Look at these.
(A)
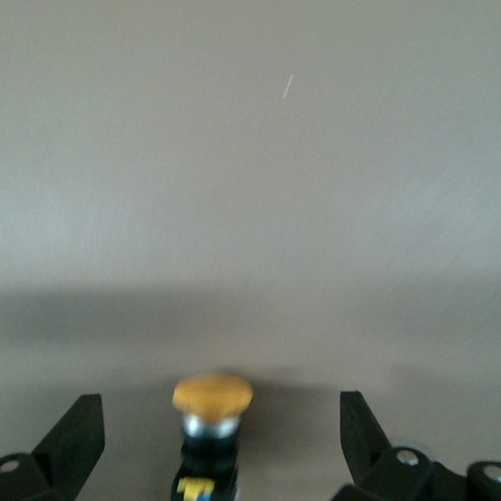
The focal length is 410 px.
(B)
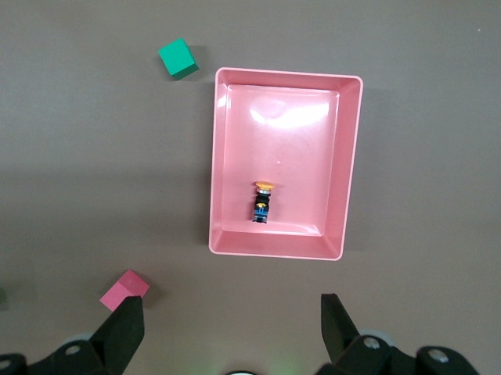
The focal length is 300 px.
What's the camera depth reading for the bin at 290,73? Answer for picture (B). 19.4 in.
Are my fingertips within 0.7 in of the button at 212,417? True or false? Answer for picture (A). False.
